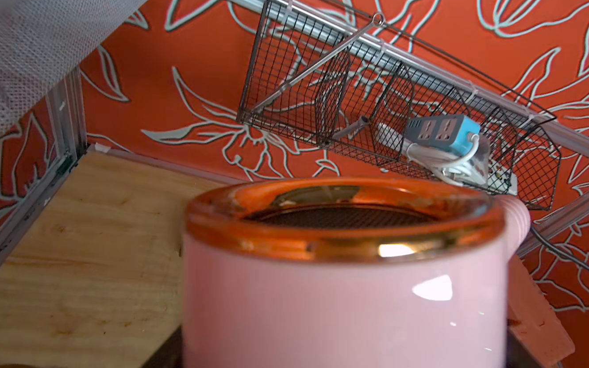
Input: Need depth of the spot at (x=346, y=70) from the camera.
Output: 486 millimeters
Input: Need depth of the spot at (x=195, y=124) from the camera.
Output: 584 millimeters
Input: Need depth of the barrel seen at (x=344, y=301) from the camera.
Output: 56 millimeters
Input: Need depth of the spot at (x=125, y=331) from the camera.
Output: 497 millimeters
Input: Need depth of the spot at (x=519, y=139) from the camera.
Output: 547 millimeters
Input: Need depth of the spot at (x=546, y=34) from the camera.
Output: 415 millimeters
